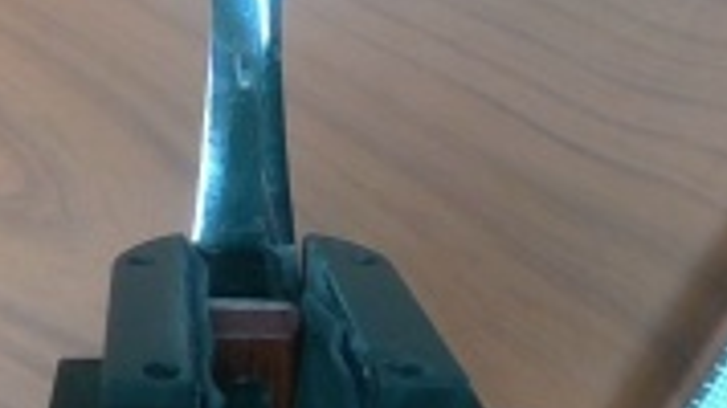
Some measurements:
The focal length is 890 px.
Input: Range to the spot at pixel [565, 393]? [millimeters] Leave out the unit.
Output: 178
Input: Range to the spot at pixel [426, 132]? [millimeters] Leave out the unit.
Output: 183
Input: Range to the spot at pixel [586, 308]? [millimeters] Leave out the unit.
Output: 179
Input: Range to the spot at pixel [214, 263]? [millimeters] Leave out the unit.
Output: 105
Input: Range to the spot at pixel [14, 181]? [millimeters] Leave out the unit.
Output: 188
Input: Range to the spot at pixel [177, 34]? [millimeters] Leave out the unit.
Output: 188
